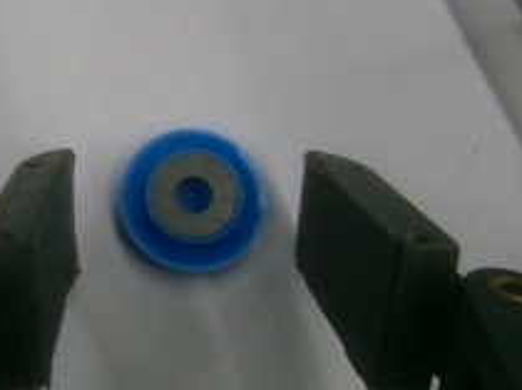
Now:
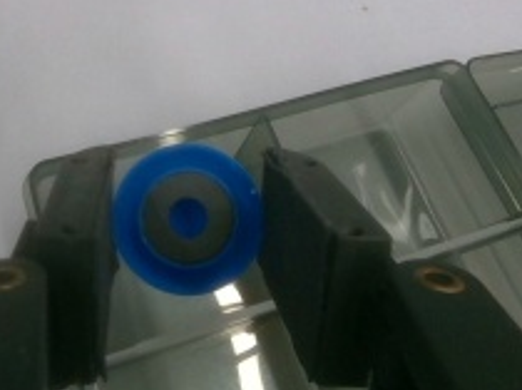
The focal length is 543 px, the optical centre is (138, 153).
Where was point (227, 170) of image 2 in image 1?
on the gripper
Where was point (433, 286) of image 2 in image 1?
on the gripper
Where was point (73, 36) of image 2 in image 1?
out of view
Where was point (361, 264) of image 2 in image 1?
on the gripper
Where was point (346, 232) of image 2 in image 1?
on the gripper
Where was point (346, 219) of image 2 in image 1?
on the gripper
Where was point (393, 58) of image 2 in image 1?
out of view
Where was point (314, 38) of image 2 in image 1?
out of view
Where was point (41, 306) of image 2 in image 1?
on the gripper
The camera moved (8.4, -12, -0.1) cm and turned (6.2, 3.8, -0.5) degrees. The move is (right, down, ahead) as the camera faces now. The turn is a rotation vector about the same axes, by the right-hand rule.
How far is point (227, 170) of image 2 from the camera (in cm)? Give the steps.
Match in image 1: it moves with the camera, so can't triangulate
Estimated depth ≈ 8.8 cm
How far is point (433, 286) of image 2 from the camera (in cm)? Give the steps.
Match in image 1: it moves with the camera, so can't triangulate
Estimated depth ≈ 6.7 cm
